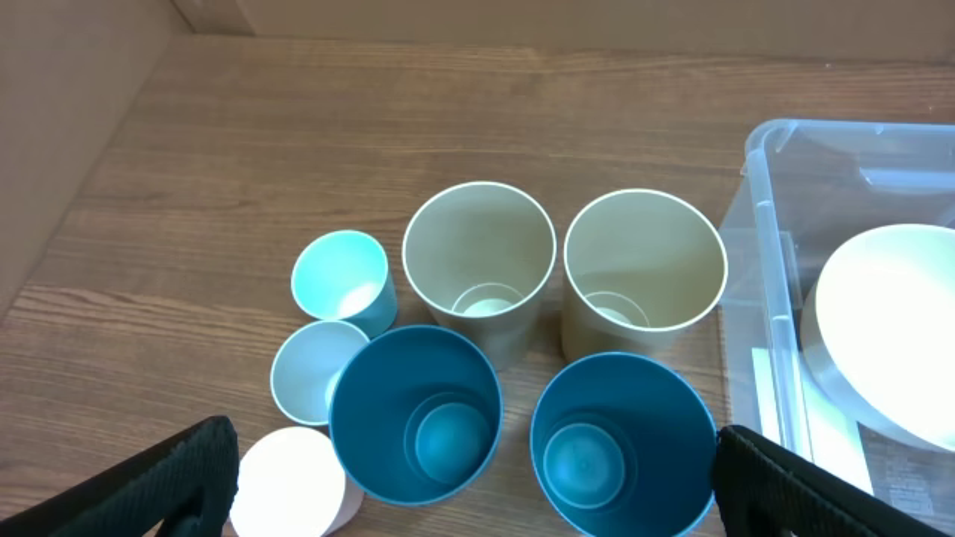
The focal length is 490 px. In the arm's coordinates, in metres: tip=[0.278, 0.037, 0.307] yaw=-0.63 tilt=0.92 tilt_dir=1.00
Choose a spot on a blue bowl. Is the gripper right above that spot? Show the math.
Blue bowl: at (415, 422)
Spot straight below the gripper: (504, 492)
Error right in the image ≈ -0.067 m
Error up in the image ≈ 0.048 m
Image right, in the arm's axes = (cos(yaw), sin(yaw)) = (cos(-0.63), sin(-0.63)) = (0.808, -0.589)
Image up, in the arm's axes = (-sin(yaw), cos(yaw)) = (0.589, 0.808)
Move = error right × image right + error up × image up = -0.067 × (0.808, -0.589) + 0.048 × (0.589, 0.808) = (-0.026, 0.078) m
Goal = tip + move = (0.278, 0.037) + (-0.026, 0.078) = (0.252, 0.115) m
Length of the move = √((-0.026)² + 0.078²) = 0.082 m
Lined up (within 0.02 m)? 0.082 ≥ 0.02, so no
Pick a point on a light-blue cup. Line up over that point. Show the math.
Light-blue cup: at (343, 285)
Spot straight below the gripper: (504, 492)
Error right in the image ≈ -0.138 m
Error up in the image ≈ 0.164 m
Image right, in the arm's axes = (cos(yaw), sin(yaw)) = (cos(-0.63), sin(-0.63)) = (0.808, -0.589)
Image up, in the arm's axes = (-sin(yaw), cos(yaw)) = (0.589, 0.808)
Move = error right × image right + error up × image up = -0.138 × (0.808, -0.589) + 0.164 × (0.589, 0.808) = (-0.015, 0.214) m
Goal = tip + move = (0.278, 0.037) + (-0.015, 0.214) = (0.263, 0.251) m
Length of the move = √((-0.015)² + 0.214²) = 0.215 m
Lined up already (within 0.02 m)? 0.215 ≥ 0.02, so no
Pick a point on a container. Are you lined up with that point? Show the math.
Container: at (843, 178)
Spot straight below the gripper: (504, 492)
Error right in the image ≈ 0.269 m
Error up in the image ≈ 0.222 m
Image right, in the arm's axes = (cos(yaw), sin(yaw)) = (cos(-0.63), sin(-0.63)) = (0.808, -0.589)
Image up, in the arm's axes = (-sin(yaw), cos(yaw)) = (0.589, 0.808)
Move = error right × image right + error up × image up = 0.269 × (0.808, -0.589) + 0.222 × (0.589, 0.808) = (0.348, 0.021) m
Goal = tip + move = (0.278, 0.037) + (0.348, 0.021) = (0.626, 0.058) m
Length of the move = √(0.348² + 0.021²) = 0.349 m
Lined up (within 0.02 m)? 0.349 ≥ 0.02, so no
